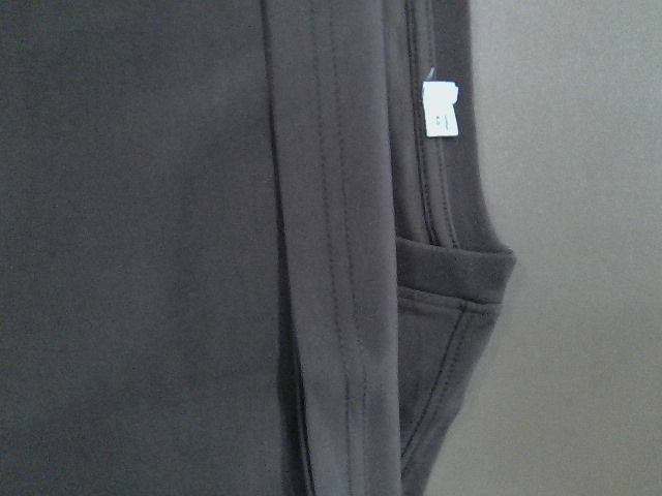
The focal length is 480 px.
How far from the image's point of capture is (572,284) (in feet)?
0.607

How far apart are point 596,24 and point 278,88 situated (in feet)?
0.412

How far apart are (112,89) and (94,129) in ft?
0.045

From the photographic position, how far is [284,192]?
15.8 cm

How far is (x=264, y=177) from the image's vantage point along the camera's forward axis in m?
0.158

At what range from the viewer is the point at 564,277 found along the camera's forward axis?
0.604 ft

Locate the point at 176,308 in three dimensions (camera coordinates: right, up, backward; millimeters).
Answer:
(-51, -20, -155)

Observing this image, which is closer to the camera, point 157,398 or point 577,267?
point 157,398

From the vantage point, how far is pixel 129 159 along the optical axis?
0.150 metres

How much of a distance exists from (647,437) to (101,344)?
0.212 metres

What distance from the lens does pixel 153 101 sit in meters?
0.151

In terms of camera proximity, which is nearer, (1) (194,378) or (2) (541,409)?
(1) (194,378)

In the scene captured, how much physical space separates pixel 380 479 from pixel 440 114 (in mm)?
129

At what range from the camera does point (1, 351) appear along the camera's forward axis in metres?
0.146

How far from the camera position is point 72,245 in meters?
0.148

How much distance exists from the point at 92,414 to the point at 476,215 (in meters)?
0.145

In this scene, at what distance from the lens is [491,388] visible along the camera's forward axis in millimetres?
181

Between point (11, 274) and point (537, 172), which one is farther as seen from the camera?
point (537, 172)

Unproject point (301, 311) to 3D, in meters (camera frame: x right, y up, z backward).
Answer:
(-0.010, -0.022, -0.161)

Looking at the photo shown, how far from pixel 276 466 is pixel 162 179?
0.104m

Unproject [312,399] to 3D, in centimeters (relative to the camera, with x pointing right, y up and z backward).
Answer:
(-0.7, -5.1, -16.0)
